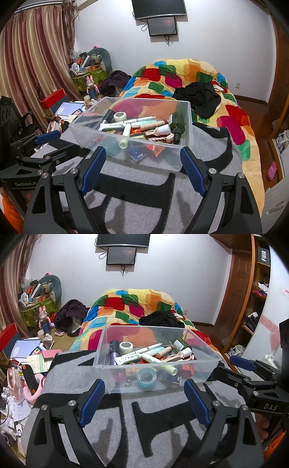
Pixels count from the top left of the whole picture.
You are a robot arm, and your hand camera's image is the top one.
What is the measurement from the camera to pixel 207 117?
50.4 centimetres

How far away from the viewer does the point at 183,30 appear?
1103 millimetres

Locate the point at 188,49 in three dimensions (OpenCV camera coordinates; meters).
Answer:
(0.662, -1.018, 1.280)

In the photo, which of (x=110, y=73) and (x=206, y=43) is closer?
(x=206, y=43)

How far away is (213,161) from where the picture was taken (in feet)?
0.61

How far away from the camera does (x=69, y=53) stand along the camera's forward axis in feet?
4.91

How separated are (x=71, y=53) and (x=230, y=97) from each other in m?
2.41

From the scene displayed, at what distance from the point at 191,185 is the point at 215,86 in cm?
75.3

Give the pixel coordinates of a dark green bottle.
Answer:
(178, 124)

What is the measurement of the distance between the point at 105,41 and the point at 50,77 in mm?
1098

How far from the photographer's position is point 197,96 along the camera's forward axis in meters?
0.59

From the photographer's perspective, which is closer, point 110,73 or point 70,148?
point 70,148

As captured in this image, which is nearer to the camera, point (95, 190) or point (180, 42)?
point (95, 190)

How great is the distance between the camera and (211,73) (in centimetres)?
70.9

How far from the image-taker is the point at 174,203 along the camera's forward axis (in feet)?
0.44

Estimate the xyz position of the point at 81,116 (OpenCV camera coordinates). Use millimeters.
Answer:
(-152, -8, 251)

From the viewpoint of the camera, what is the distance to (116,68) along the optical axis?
5.944 feet

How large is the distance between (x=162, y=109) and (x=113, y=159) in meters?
0.18
